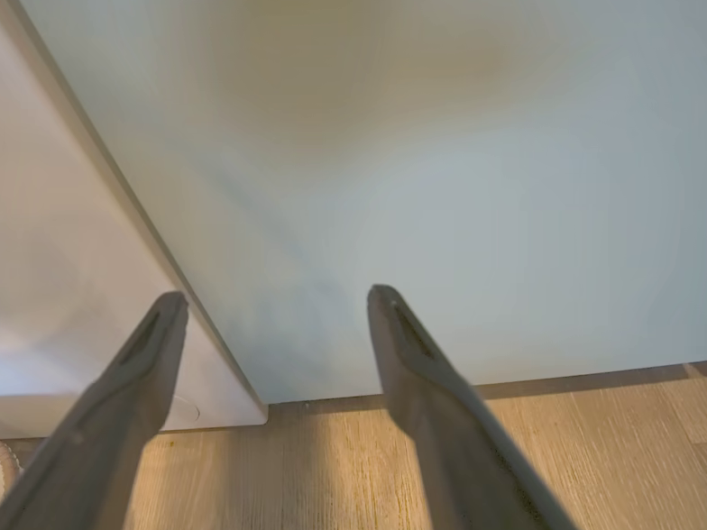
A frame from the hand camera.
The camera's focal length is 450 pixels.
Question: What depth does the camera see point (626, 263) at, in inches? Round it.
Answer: 11 inches

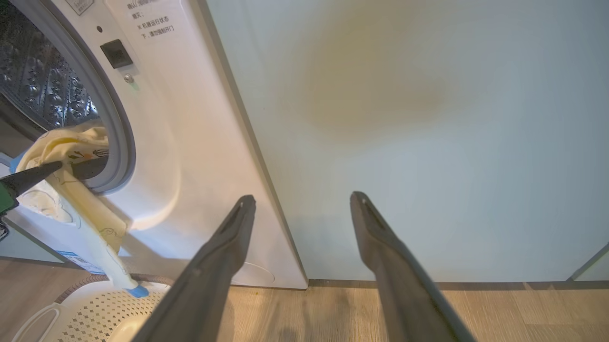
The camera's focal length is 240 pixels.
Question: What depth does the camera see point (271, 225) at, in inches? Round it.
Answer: 13 inches

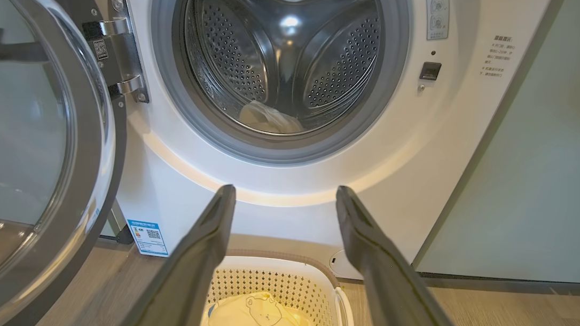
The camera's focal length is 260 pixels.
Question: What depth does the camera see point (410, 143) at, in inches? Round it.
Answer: 15 inches

